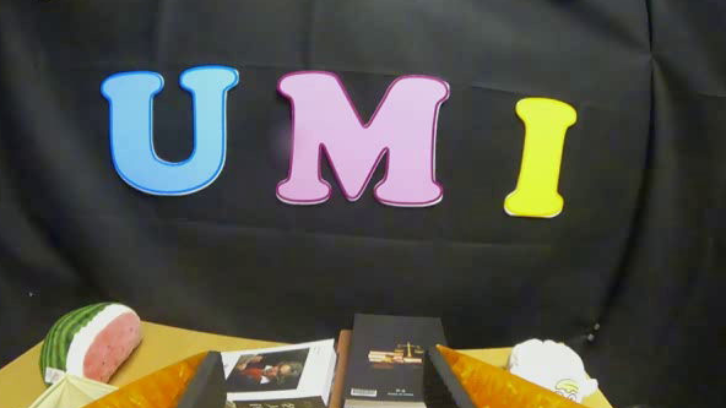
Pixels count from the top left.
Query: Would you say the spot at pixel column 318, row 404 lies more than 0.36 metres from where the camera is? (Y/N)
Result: Y
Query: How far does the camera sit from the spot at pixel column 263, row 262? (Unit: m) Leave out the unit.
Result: 0.878
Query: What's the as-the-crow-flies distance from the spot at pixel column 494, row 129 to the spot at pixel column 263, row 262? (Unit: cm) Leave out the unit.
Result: 62.5
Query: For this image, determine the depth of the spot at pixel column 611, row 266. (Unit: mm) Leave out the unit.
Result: 957
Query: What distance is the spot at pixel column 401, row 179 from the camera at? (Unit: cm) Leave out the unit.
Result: 86.3
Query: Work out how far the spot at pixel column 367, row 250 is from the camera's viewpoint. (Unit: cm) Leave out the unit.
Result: 89.0
